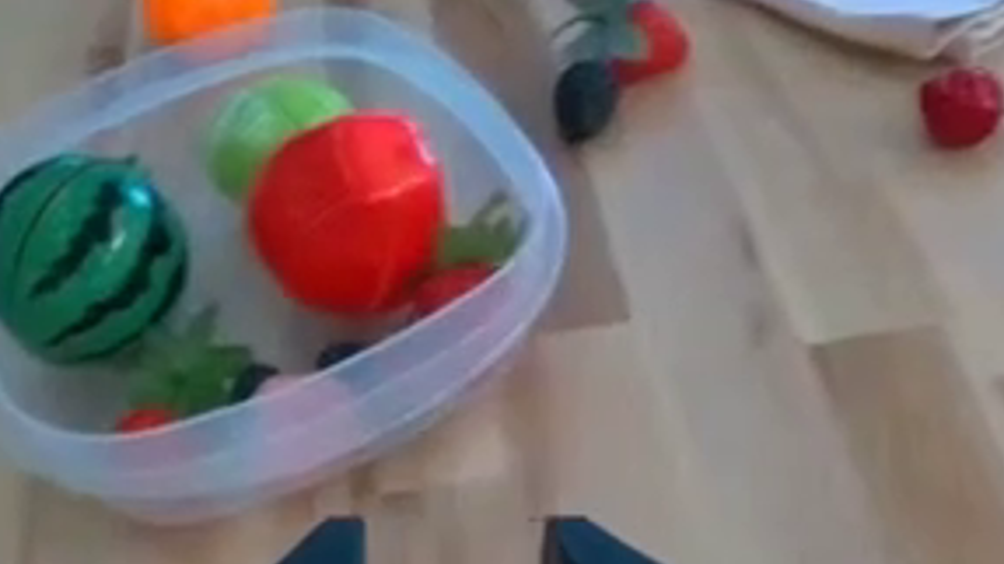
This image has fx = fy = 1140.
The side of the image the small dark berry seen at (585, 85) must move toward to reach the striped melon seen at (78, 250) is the left.
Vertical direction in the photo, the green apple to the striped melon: down.
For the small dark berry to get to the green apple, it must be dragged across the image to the left.
